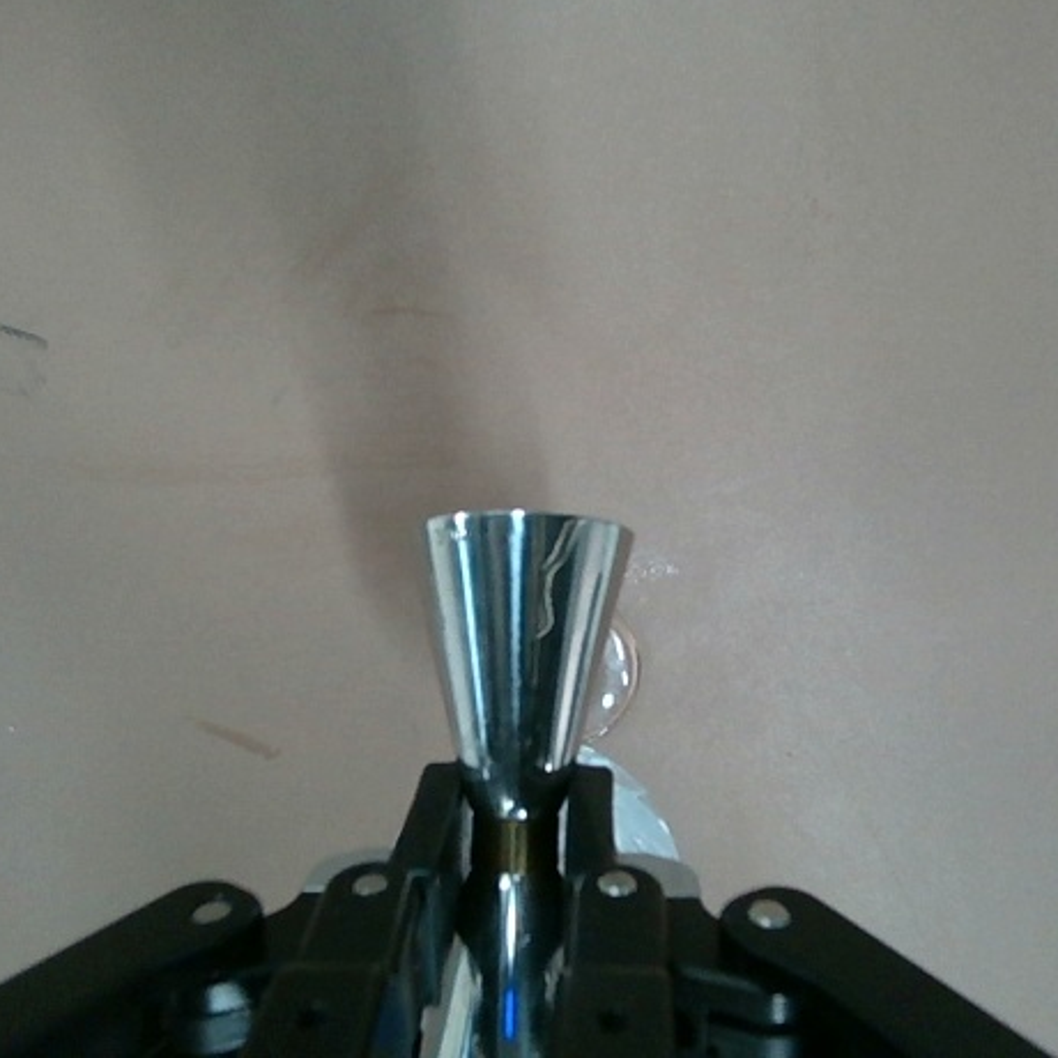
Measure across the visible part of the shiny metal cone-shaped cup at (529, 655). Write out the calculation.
Physical size ≈ 5.0 cm
Edges: (529, 511), (529, 819)
Size in pixels = 819 - 511 = 308 px
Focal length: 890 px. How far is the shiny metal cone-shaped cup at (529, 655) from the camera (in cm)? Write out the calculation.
Depth = focal length * physical size / size in pixels = 890 * 5.0 / 308 = 14.4 cm
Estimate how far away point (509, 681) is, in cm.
14.3
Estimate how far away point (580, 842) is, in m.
0.133
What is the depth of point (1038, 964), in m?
0.393
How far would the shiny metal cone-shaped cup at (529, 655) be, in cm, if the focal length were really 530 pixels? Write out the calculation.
Depth = focal length * physical size / size in pixels = 530 * 5.0 / 308 = 8.6 cm
